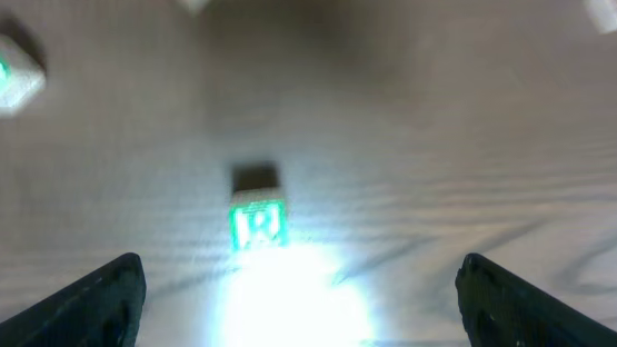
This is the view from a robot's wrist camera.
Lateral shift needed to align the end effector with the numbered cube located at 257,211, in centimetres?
Left: 2.1 centimetres
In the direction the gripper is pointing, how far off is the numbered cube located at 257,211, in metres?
0.087 metres
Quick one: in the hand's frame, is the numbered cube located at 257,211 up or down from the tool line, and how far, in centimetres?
Down: 4.3 centimetres
